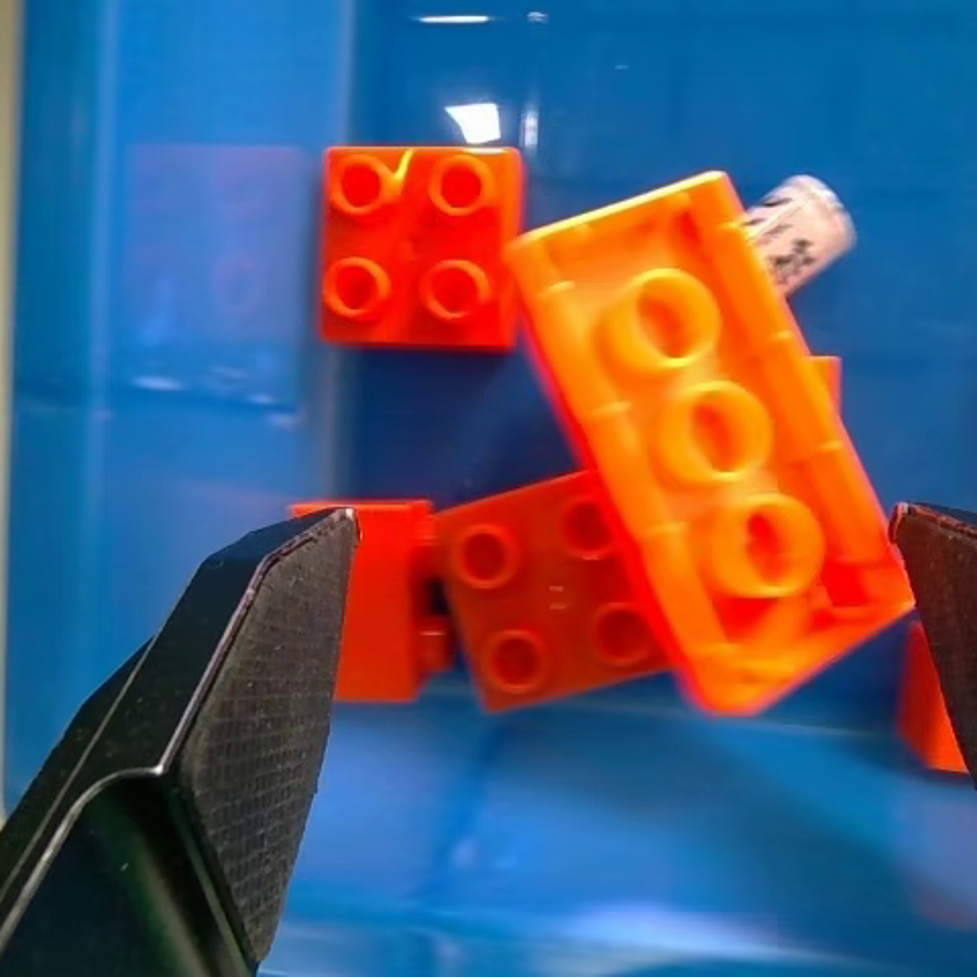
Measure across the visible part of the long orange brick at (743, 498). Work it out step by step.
Actual size ≈ 6.7 cm
Endpoints: (613, 206), (820, 671)
Size in the image = sqrt((820 - 613)^2 + (671 - 206)^2) = 509 px
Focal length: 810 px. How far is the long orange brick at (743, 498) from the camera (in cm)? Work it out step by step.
Distance from the camera = focal length * actual size / size in the image = 810 * 6.7 / 509 = 10.7 cm
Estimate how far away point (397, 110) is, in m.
0.15
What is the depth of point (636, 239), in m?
0.11
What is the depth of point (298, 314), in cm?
14.1
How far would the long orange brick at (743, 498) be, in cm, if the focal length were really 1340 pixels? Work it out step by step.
Distance from the camera = focal length * actual size / size in the image = 1340 * 6.7 / 509 = 17.6 cm
